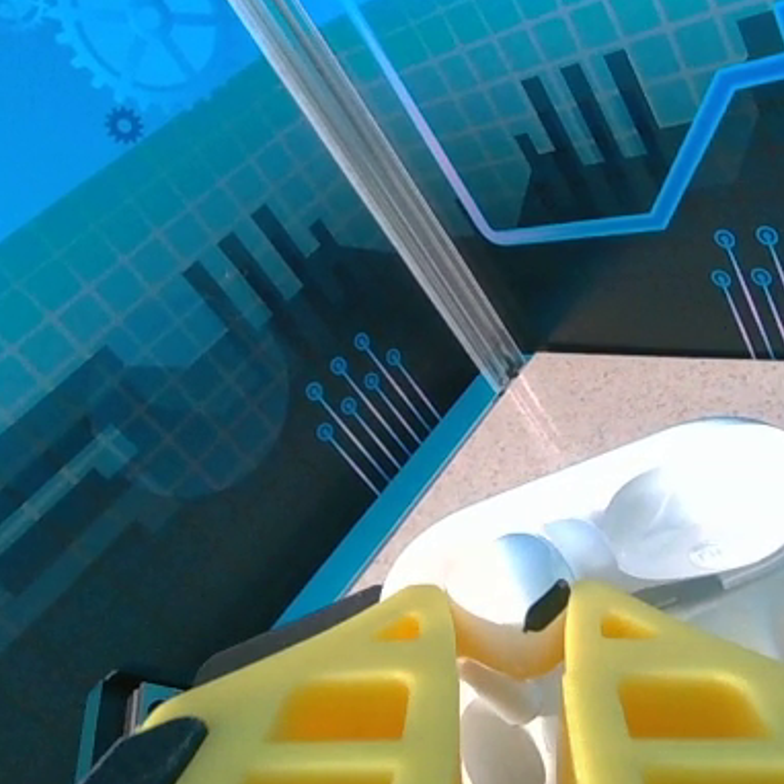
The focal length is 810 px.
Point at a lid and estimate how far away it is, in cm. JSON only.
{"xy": [731, 501], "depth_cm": 10.8}
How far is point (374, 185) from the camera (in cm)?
82.4
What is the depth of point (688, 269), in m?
0.692
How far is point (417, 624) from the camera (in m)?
0.081
